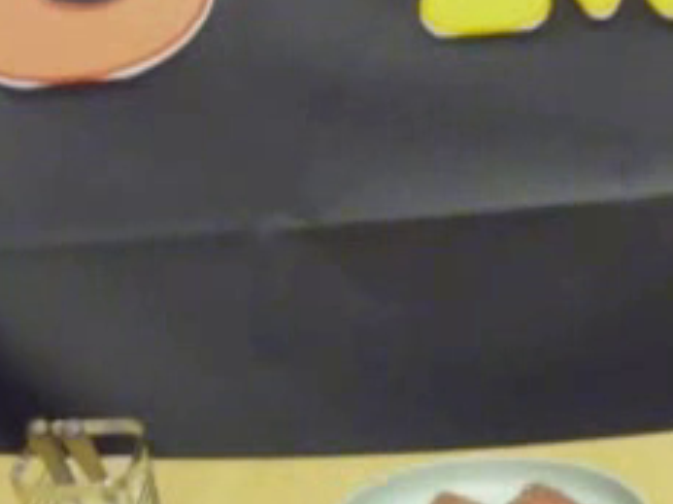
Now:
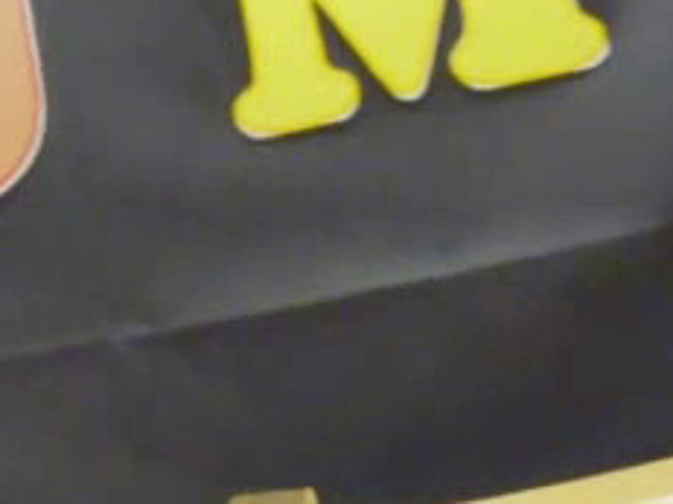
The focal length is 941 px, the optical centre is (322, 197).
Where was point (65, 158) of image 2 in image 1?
[231, 34]
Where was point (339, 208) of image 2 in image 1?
[514, 119]
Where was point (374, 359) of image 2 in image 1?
[533, 281]
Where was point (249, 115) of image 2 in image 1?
[435, 10]
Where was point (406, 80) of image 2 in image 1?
out of view
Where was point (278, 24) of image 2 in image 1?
out of view
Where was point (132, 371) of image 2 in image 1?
[278, 269]
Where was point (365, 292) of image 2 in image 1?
[535, 210]
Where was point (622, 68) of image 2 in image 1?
out of view
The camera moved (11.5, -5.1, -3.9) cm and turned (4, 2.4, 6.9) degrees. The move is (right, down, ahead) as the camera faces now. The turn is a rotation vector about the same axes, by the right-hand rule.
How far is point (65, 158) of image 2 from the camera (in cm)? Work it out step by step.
Match in image 1: (231, 34)
Lens distortion: too large to triangulate
Depth ≈ 84.8 cm
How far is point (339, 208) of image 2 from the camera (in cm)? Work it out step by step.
Match in image 1: (514, 119)
Lens distortion: too large to triangulate
Depth ≈ 84.7 cm
